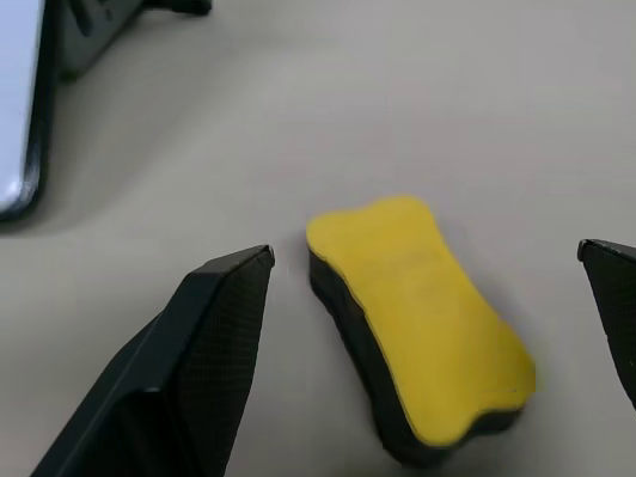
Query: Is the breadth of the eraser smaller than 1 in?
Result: Nope
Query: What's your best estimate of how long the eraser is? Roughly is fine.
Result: 3 in
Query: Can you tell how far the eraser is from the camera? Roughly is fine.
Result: 4 in
